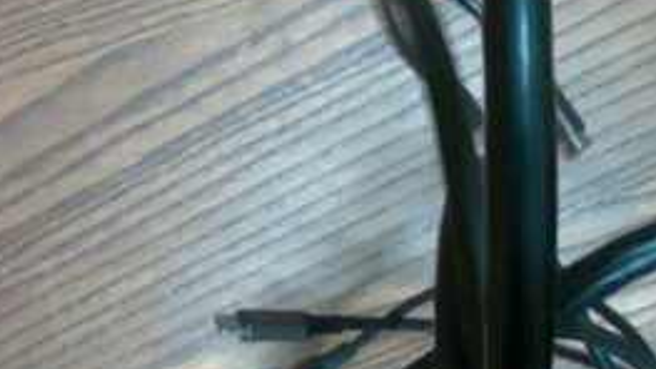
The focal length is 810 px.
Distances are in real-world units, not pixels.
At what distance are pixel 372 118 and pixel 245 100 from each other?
0.05 meters

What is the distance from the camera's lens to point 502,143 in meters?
0.08

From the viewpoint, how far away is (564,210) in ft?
1.02

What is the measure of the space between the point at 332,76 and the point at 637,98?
120 millimetres

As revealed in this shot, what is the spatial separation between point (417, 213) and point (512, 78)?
24.1 centimetres

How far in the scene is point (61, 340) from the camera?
32.3 centimetres

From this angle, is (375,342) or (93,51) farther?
(93,51)

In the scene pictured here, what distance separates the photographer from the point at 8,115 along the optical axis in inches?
13.12

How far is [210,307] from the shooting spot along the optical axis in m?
0.32

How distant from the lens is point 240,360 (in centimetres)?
31.6

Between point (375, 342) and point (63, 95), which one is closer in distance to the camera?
point (375, 342)

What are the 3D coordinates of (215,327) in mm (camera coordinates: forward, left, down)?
(318, 41, 55)

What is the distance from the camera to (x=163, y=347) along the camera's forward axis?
0.32m

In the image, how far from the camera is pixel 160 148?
0.33 metres

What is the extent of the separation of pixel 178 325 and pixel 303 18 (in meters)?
0.13

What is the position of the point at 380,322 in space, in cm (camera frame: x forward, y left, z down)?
(31.2, -2.1, 5.3)

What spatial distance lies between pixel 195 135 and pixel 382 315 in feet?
0.32

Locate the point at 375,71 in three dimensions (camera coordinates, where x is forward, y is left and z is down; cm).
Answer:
(32.2, -2.0, -4.4)

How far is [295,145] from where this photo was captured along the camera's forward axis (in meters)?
0.32
